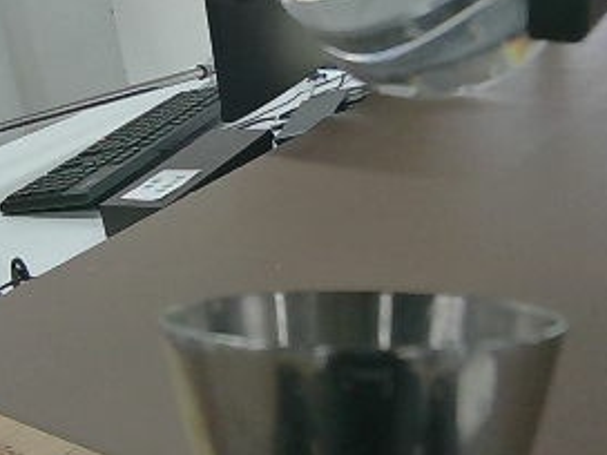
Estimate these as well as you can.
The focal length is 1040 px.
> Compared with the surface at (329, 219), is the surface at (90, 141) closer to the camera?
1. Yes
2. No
2
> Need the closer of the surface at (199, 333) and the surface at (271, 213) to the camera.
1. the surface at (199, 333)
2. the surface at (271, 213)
1
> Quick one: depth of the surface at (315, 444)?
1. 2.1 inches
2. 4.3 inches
2
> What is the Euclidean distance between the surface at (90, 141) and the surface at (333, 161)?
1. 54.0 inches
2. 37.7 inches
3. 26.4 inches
3
